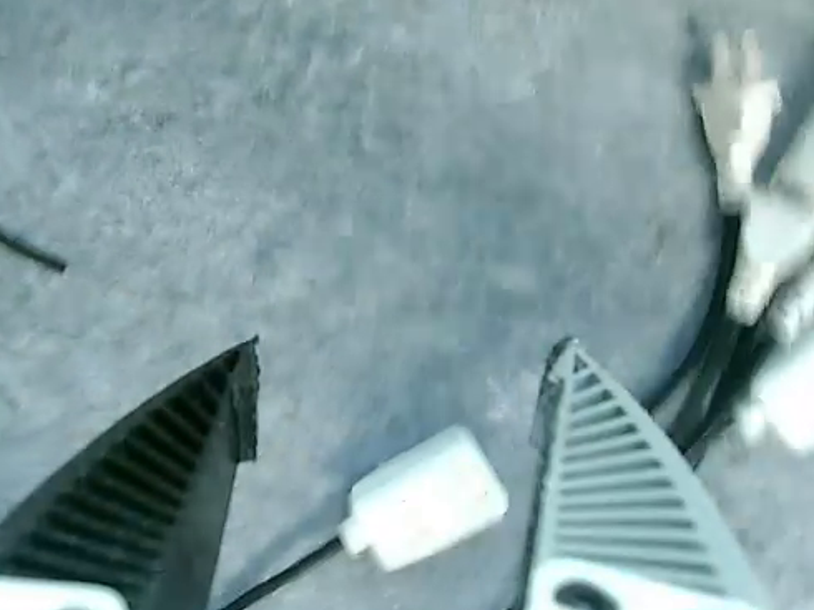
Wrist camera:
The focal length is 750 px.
In real life, the outlet socket at 424,496 is about 6.0 centimetres long.
